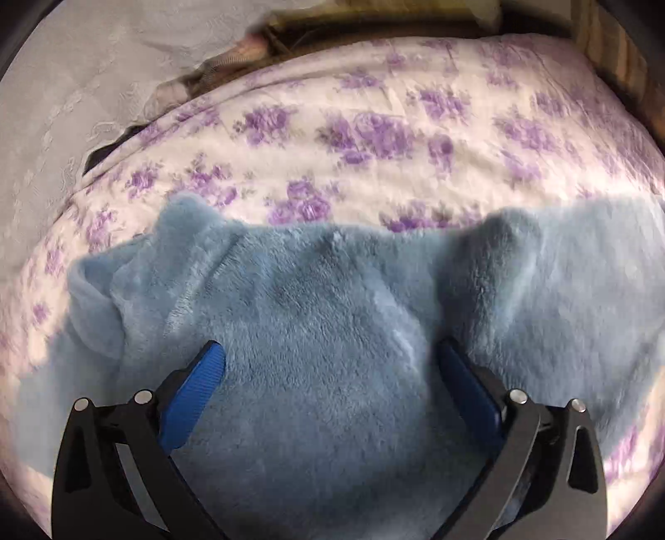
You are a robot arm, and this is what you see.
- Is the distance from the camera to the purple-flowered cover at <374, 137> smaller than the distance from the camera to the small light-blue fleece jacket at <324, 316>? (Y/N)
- N.
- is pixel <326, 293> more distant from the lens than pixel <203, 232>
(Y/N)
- N.
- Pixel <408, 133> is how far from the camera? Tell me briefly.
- 15.1 centimeters or so.
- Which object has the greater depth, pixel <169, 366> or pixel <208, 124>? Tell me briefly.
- Probably pixel <208, 124>.
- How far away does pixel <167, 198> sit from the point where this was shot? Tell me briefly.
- It's about 19.3 centimeters away.
